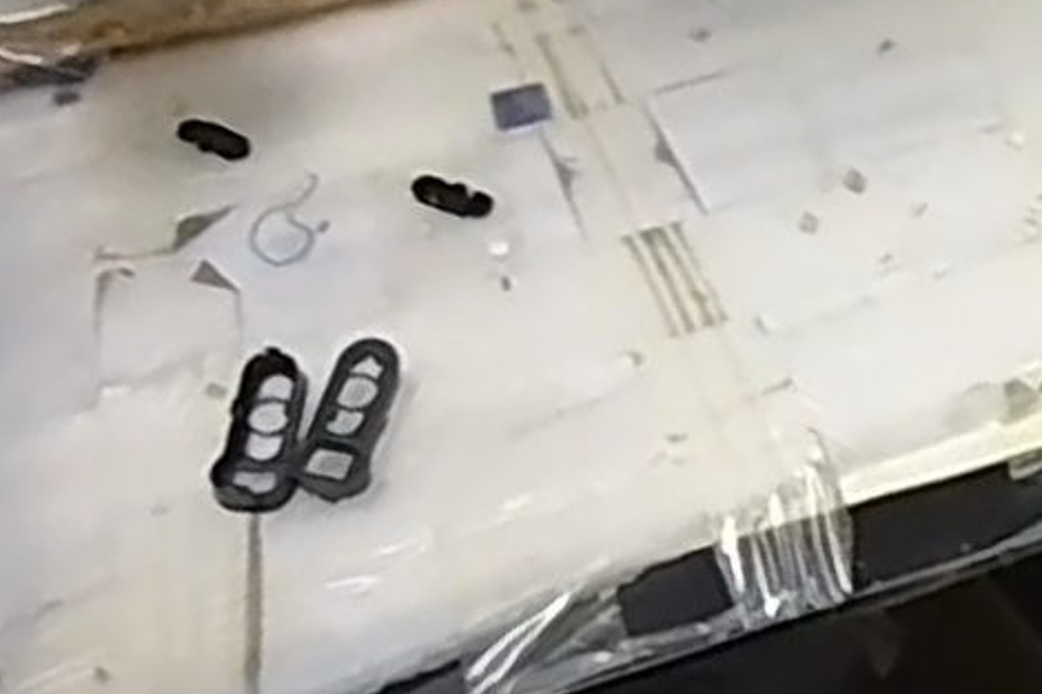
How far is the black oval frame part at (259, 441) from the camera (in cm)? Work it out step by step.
Edge pixels: (288, 354), (238, 513)
Physical span ≈ 4.9 cm
Apparent span = √((288 - 238)² + (513 - 354)²) = 167 px
Focal length ≈ 1610 px
Depth = focal length × physical span / apparent span = 1610 × 4.9 / 167 = 47.2 cm
